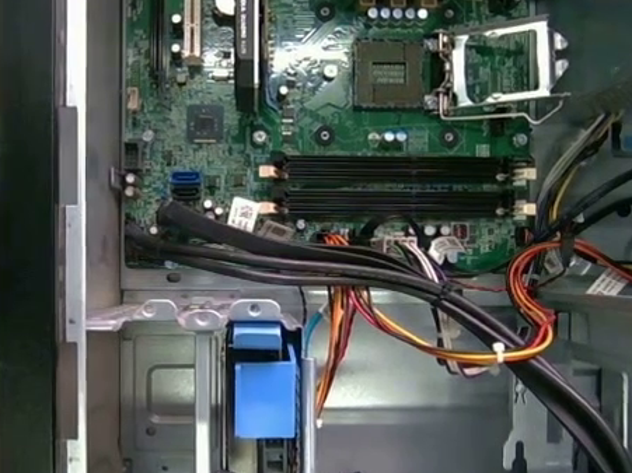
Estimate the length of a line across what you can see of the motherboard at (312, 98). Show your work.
True span ~ 21.6 cm
Endpoints: (126, 95), (499, 102)
Span in the image = sqrt((499 - 126)**2 + (102 - 95)**2) = 373 px
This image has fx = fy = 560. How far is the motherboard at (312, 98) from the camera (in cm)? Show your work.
Distance = focal length * true span / span in the image = 560 * 21.6 / 373 = 32.4 cm
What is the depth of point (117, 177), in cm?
31.2
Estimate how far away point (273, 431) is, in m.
0.190
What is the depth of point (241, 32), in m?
0.260
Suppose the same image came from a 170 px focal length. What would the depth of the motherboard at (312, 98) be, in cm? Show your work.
Distance = focal length * true span / span in the image = 170 * 21.6 / 373 = 9.8 cm
